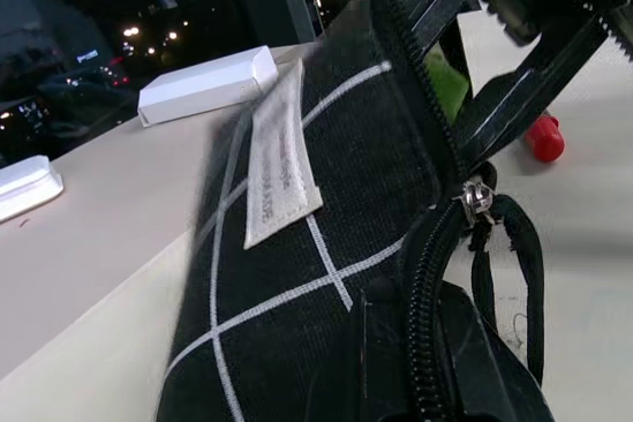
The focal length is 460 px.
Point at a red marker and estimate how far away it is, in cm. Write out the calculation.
Position in the image: (544, 138)
Edge pixels: (533, 153), (558, 128)
Span in the image = √((558 − 533)² + (153 − 128)²) = 35 px
Real span ≈ 1.8 cm
Distance = focal length × real span ÷ span in the image = 460 × 1.8 ÷ 35 = 23.7 cm
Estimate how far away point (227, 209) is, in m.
0.138
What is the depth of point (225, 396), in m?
0.114
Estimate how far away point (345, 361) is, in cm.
7.1
